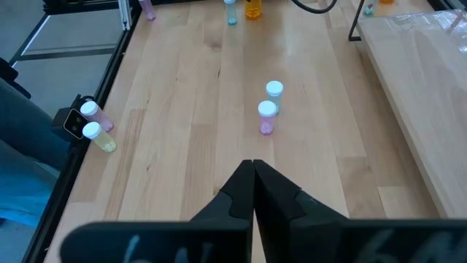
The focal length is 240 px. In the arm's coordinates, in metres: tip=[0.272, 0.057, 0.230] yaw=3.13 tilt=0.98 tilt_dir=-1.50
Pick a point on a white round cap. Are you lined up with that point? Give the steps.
White round cap: at (266, 107)
Going straight down, the gripper lands at: (265, 248)
Gap right in the picture ≈ 0.018 m
Gap up in the picture ≈ 0.181 m
Picture right, in the arm's axes = (cos(yaw), sin(yaw)) = (cos(3.13), sin(3.13)) = (-1.000, 0.012)
Picture up, in the arm's axes = (-sin(yaw), cos(yaw)) = (-0.012, -1.000)
Move = gap right × picture right + gap up × picture up = 0.018 × (-1.000, 0.012) + 0.181 × (-0.012, -1.000) = (-0.020, -0.181) m
Goal = tip + move = (0.272, 0.057) + (-0.020, -0.181) = (0.252, -0.124) m
Length of the move = √((-0.020)² + (-0.181)²) = 0.182 m
Lined up (within 0.02 m)? 0.182 ≥ 0.02, so no
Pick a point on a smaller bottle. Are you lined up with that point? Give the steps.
Smaller bottle: at (95, 132)
Going straight down, the gripper lands at: (265, 248)
Gap right in the picture ≈ -0.251 m
Gap up in the picture ≈ 0.156 m
Picture right, in the arm's axes = (cos(yaw), sin(yaw)) = (cos(3.13), sin(3.13)) = (-1.000, 0.012)
Picture up, in the arm's axes = (-sin(yaw), cos(yaw)) = (-0.012, -1.000)
Move = gap right × picture right + gap up × picture up = -0.251 × (-1.000, 0.012) + 0.156 × (-0.012, -1.000) = (0.249, -0.159) m
Goal = tip + move = (0.272, 0.057) + (0.249, -0.159) = (0.521, -0.102) m
Length of the move = √(0.249² + (-0.159)²) = 0.295 m
Lined up (within 0.02 m)? 0.295 ≥ 0.02, so no
